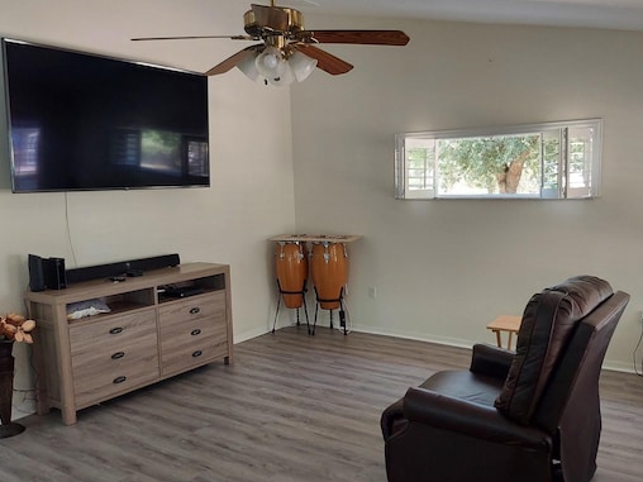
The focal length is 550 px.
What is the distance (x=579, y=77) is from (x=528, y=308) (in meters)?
2.83

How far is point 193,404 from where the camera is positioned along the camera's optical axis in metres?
3.91

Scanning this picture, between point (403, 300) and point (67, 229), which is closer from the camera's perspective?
point (67, 229)

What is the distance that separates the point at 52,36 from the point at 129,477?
2893mm

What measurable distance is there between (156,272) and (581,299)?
10.4 ft

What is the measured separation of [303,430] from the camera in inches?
134

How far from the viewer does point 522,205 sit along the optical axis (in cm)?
459

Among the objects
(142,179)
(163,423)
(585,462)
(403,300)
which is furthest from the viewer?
(403,300)

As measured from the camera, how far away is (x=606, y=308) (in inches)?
88.4

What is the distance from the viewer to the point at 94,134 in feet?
13.0

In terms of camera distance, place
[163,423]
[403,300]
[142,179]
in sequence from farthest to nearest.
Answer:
[403,300] > [142,179] > [163,423]

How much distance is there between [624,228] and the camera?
413 cm

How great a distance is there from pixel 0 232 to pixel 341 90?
3248 mm

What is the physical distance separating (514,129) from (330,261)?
6.70ft

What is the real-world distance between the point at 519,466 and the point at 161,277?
287cm

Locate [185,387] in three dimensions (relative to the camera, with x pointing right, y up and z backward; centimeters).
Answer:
(-103, -111, -424)

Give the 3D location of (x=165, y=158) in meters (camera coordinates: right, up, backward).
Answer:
(-1.23, 0.65, -4.47)

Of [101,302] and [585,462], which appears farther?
[101,302]

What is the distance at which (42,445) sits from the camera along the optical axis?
3.35 meters

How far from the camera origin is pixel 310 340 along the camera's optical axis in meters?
5.39

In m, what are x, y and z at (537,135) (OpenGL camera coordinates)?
(1.79, 0.87, -4.51)

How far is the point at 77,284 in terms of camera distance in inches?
155
